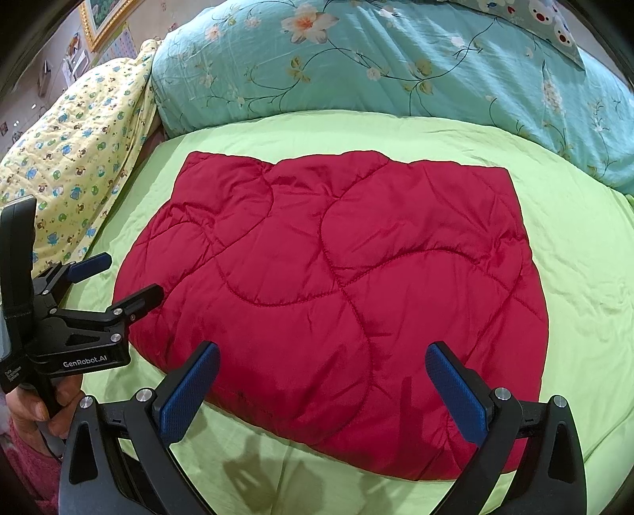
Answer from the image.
Operator: Pixel (287, 79) is less than 17 centimetres from camera, true? Answer in JSON.
Robot: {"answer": false}
Operator: need distance pixel (416, 401) to pixel (253, 346)
Give it in cm. Answer in JSON.
Robot: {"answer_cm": 12.0}
Operator: Work out whether pixel (331, 449) or pixel (186, 275) is the more distant one. Answer in JSON.
Robot: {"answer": "pixel (186, 275)"}
